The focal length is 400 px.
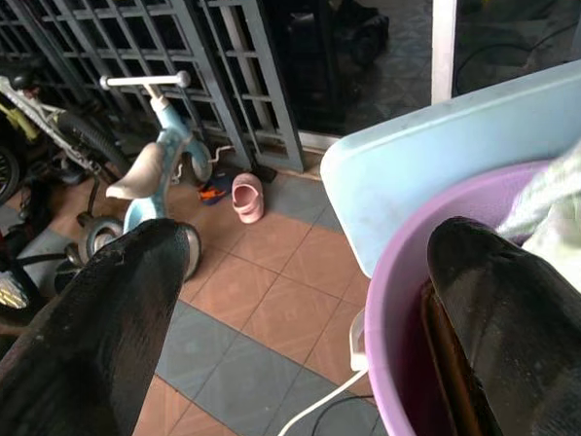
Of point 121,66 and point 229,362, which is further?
point 121,66

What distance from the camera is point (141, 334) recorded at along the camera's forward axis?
0.236 ft

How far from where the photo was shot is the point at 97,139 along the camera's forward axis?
3.904 ft

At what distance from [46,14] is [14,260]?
859mm

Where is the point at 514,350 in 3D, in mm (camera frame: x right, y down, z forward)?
(39, 23, 69)

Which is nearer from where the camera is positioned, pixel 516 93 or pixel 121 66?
pixel 516 93

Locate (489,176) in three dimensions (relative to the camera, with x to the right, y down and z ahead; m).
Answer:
(0.183, -0.038, 0.364)

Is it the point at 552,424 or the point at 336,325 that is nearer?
the point at 552,424

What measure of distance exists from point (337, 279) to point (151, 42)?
90.1 centimetres

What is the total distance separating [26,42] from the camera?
1.483 m

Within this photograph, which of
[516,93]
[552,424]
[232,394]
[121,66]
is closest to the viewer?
[552,424]

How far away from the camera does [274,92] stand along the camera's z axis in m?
1.078

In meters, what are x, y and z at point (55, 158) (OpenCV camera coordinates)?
(-0.930, -0.238, 1.543)

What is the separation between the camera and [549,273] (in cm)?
7.0

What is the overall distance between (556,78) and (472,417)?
29.4cm

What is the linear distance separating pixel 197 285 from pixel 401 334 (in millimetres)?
858

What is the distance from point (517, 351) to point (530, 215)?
255 millimetres

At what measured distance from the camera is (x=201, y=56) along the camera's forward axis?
108.6 cm

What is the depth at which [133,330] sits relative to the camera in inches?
2.70

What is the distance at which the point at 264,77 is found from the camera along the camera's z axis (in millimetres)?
1056

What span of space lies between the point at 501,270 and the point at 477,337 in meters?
0.015

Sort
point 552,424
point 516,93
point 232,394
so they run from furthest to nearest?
1. point 232,394
2. point 516,93
3. point 552,424

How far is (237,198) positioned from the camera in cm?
121.8
